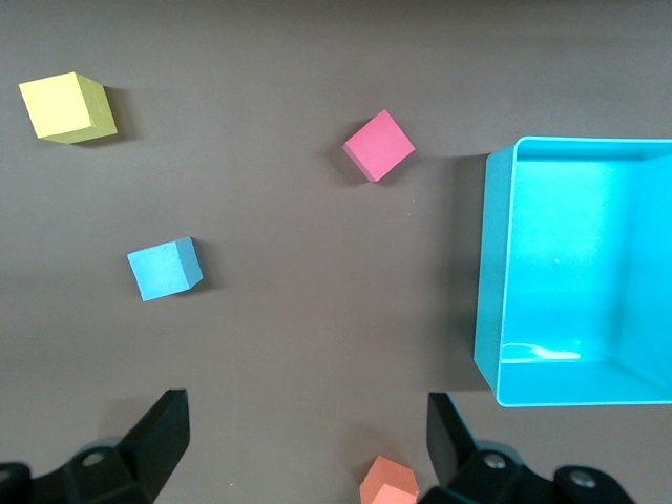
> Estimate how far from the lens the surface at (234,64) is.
Roughly 50.9 cm
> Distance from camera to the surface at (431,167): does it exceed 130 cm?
No
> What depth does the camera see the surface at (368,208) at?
Roughly 54.7 cm
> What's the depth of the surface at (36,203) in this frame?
Roughly 52.6 cm
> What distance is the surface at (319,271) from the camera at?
Roughly 55.7 cm
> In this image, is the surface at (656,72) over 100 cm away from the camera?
No
